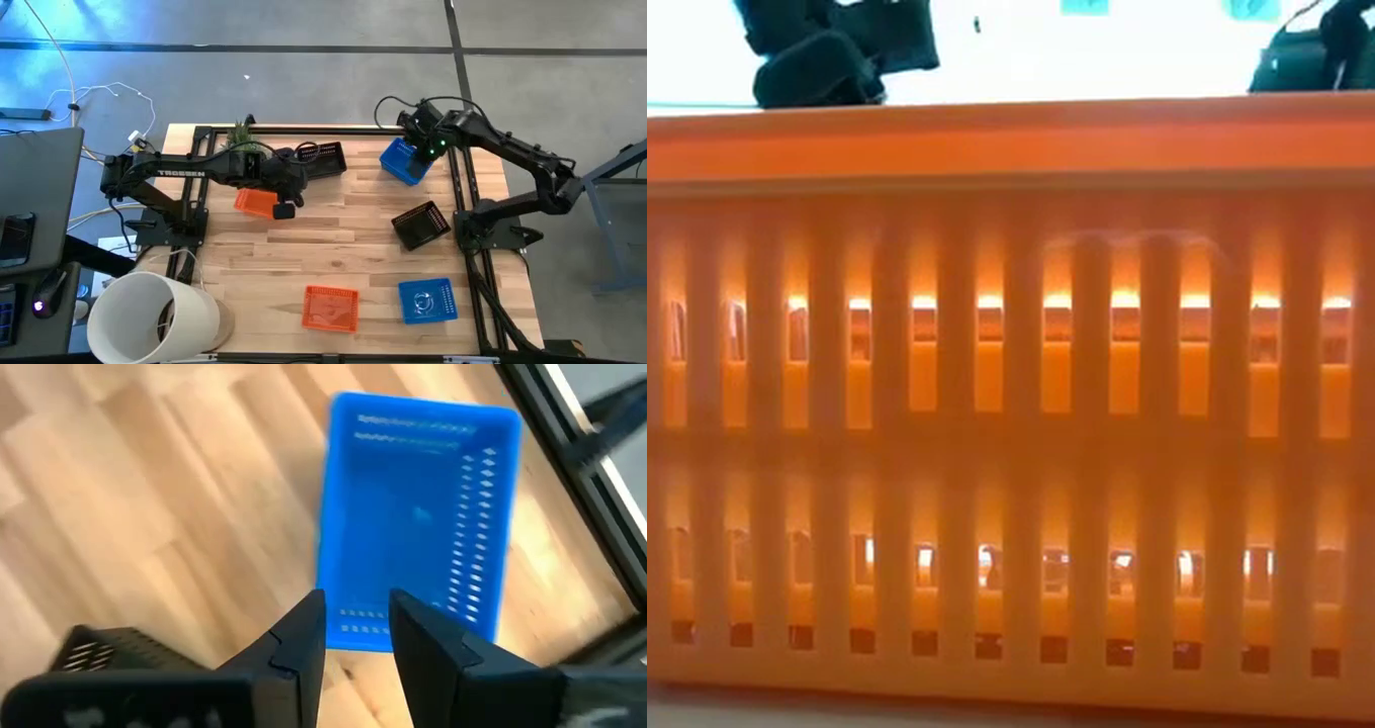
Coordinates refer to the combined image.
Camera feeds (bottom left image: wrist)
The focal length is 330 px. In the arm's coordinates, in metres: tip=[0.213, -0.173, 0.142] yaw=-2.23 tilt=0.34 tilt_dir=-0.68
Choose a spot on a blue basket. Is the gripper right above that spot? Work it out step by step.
Blue basket: at (414, 516)
Spot straight below the gripper: (339, 566)
Error right in the image ≈ 0.061 m
Error up in the image ≈ 0.041 m
Image right, in the arm's axes = (cos(yaw), sin(yaw)) = (cos(-2.23), sin(-2.23)) = (-0.612, -0.790)
Image up, in the arm's axes = (-sin(yaw), cos(yaw)) = (0.790, -0.612)
Move = error right · image right + error up · image up = 0.061 · (-0.612, -0.790) + 0.041 · (0.790, -0.612) = (-0.005, -0.073) m
Goal = tip + move = (0.213, -0.173) + (-0.005, -0.073) = (0.208, -0.246) m
Distance to move = √((-0.005)² + (-0.073)²) = 0.073 m
Lined up (within 0.02 m)? 0.073 ≥ 0.02, so no
